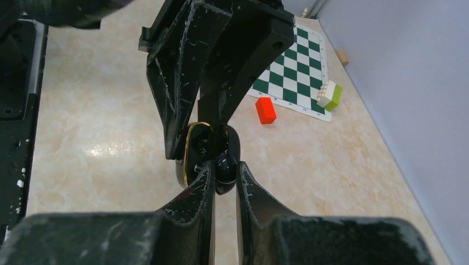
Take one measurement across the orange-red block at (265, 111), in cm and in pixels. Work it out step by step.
Real size ≈ 5.6 cm
Endpoints: (261, 97), (269, 124)
Apparent size = √((269 - 261)² + (124 - 97)²) = 28 px
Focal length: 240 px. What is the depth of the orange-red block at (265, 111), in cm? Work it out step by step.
Depth = focal length · real size / apparent size = 240 · 5.6 / 28 = 48.0 cm
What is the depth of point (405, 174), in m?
0.572
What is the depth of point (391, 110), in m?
0.601
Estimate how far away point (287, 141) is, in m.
0.491
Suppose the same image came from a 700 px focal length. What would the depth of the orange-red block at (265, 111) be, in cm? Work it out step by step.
Depth = focal length · real size / apparent size = 700 · 5.6 / 28 = 140.0 cm
